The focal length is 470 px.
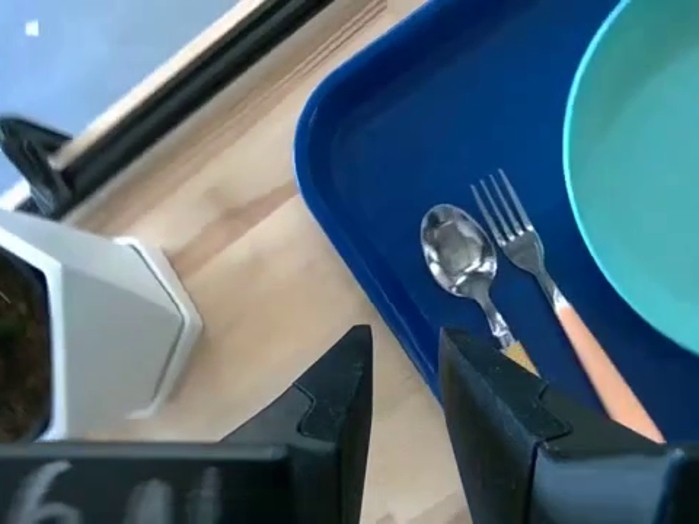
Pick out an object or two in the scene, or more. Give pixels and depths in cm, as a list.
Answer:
- white hexagonal pot (58, 320): 20.2 cm

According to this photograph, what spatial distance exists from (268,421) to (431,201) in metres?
0.26

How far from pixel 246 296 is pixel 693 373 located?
0.29m

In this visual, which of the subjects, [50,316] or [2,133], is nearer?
[50,316]

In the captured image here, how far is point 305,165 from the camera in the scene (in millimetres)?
307

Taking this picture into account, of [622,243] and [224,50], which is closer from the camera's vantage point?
[622,243]

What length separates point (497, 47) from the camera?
30.7cm

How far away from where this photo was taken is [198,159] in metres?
0.34

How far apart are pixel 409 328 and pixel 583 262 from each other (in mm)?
117

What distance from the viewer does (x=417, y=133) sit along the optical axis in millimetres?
313

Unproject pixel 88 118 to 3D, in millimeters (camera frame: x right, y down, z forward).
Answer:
(-736, -405, 1351)

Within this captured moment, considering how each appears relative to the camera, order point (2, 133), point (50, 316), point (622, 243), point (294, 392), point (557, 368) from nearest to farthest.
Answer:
point (294, 392)
point (50, 316)
point (622, 243)
point (557, 368)
point (2, 133)

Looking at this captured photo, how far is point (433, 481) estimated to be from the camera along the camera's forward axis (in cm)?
30.5

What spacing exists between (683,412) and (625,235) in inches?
4.56

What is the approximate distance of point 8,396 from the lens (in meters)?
0.22

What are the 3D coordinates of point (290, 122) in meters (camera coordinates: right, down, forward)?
(-0.041, -0.097, 0.332)

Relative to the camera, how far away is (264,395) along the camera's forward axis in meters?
0.33

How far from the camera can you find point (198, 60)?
332mm
